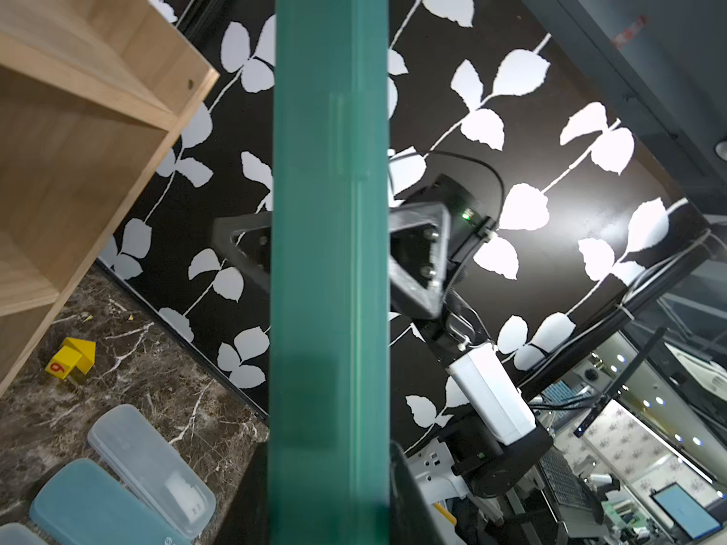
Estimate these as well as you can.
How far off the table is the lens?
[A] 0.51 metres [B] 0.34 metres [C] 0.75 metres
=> [A] 0.51 metres
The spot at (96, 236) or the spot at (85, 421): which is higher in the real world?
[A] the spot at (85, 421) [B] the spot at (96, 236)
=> [B] the spot at (96, 236)
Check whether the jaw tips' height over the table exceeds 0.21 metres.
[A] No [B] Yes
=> [B] Yes
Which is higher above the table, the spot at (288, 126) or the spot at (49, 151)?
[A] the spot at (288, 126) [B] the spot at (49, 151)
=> [A] the spot at (288, 126)
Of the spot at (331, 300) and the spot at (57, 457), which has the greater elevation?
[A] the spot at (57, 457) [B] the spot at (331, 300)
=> [B] the spot at (331, 300)
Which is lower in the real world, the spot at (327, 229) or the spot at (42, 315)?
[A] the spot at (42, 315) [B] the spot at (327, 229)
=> [A] the spot at (42, 315)
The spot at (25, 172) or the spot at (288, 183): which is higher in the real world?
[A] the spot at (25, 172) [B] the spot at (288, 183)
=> [B] the spot at (288, 183)
